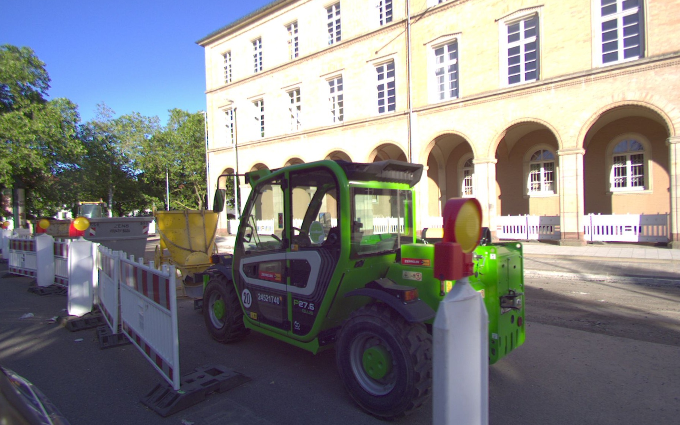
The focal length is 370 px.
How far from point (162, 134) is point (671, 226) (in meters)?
49.2

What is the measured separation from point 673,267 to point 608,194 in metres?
6.87

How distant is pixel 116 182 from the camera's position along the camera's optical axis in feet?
127

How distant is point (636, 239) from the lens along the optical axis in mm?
13140

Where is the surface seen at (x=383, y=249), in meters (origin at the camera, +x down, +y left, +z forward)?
(0.31, -0.36, 3.16)

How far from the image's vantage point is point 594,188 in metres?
15.7

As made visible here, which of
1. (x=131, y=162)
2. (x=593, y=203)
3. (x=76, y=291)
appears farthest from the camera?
(x=131, y=162)

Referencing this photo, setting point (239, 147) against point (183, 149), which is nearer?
point (239, 147)

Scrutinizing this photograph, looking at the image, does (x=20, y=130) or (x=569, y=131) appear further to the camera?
(x=20, y=130)

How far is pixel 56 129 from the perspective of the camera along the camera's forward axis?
2921cm

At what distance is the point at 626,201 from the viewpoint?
15018mm

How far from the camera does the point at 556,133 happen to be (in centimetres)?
1377

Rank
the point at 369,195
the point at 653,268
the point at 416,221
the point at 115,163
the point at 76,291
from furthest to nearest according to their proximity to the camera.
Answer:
1. the point at 115,163
2. the point at 653,268
3. the point at 76,291
4. the point at 416,221
5. the point at 369,195

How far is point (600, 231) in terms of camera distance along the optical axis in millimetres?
15504

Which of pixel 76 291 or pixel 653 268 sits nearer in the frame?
pixel 76 291

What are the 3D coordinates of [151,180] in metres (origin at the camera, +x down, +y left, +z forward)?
(-4.00, 24.24, 47.89)

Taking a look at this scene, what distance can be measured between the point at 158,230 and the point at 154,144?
4086cm

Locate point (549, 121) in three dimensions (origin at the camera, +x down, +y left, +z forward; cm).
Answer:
(-323, -769, 1387)

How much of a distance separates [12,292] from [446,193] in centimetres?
1003

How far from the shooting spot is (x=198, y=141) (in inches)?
1769

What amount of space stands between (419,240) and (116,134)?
50239mm

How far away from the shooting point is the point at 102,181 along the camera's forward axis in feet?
131

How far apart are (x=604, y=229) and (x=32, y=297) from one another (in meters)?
18.8
